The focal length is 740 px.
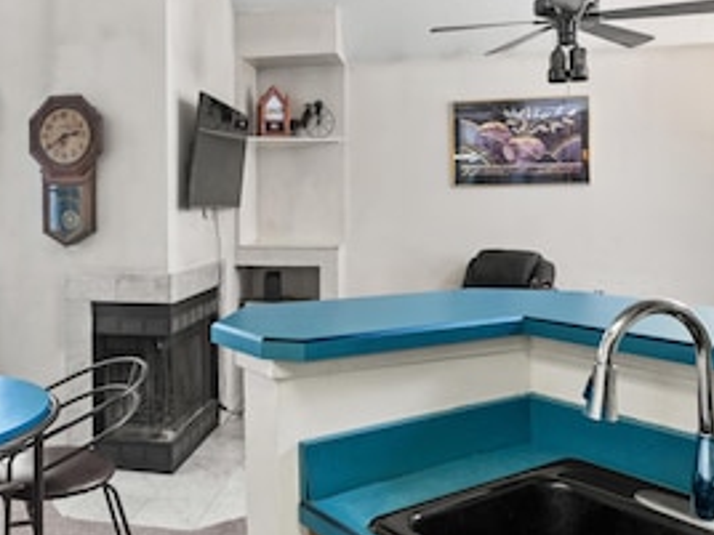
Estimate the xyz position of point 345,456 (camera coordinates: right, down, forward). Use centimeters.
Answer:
(-4, 36, 147)

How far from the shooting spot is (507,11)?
534cm

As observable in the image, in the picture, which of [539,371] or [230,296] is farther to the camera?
[230,296]

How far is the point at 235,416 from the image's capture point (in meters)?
4.97

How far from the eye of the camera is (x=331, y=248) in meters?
5.50

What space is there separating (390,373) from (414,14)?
4.44 metres

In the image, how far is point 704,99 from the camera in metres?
5.69

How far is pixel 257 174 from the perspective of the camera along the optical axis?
19.2 feet

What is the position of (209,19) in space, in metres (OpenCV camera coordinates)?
(-1.00, -1.66, 4.71)

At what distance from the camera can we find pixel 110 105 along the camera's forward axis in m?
3.99

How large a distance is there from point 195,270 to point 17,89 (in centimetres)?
151

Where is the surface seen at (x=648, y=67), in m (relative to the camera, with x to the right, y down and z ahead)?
(2.10, -1.50, 5.70)

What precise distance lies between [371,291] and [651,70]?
2.64 meters

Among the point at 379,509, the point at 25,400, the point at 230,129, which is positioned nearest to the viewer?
the point at 379,509

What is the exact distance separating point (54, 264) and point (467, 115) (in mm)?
3337

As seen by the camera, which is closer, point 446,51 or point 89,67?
point 89,67

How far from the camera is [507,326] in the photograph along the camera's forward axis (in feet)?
5.60

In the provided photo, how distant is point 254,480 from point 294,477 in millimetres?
111

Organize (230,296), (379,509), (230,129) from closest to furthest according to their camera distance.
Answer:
1. (379,509)
2. (230,129)
3. (230,296)

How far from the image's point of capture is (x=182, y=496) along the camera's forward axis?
3655 millimetres

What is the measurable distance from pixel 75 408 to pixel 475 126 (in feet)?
11.8

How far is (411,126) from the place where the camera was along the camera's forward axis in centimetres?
587
